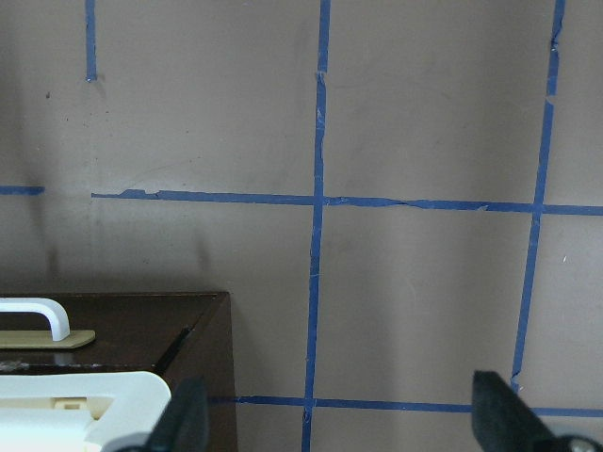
depth reading for pixel (x=378, y=170) ... 0.472 meters
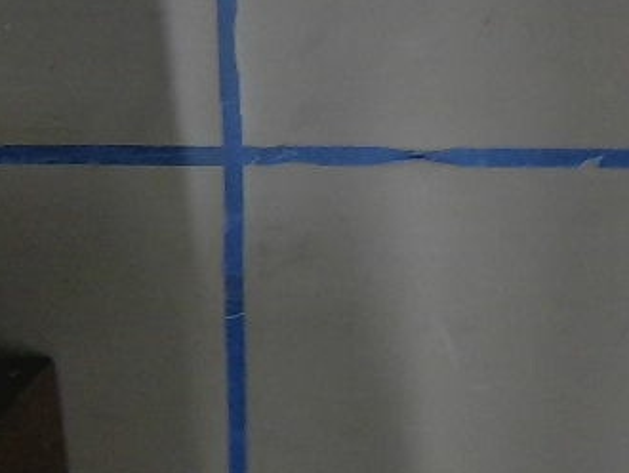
depth reading for pixel (x=446, y=267) ... 0.451 meters
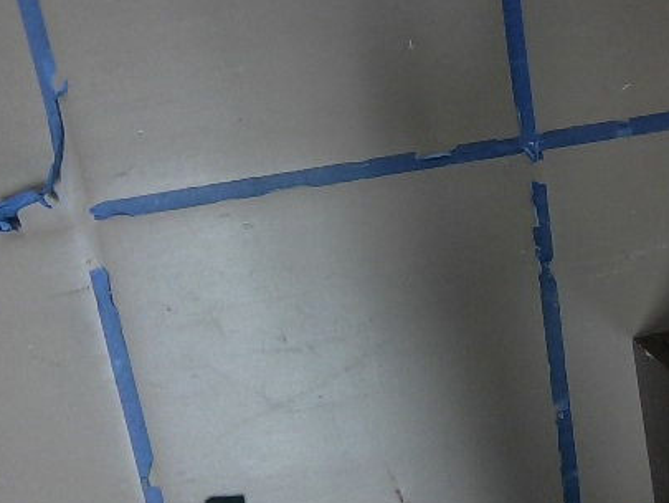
depth reading for pixel (x=578, y=171) ... 0.411 meters
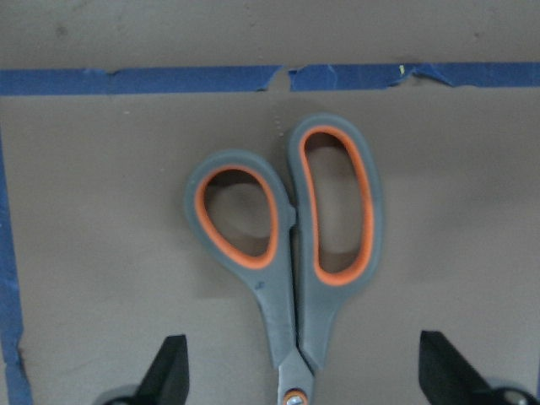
depth reading for pixel (x=425, y=13) ... 0.156 meters
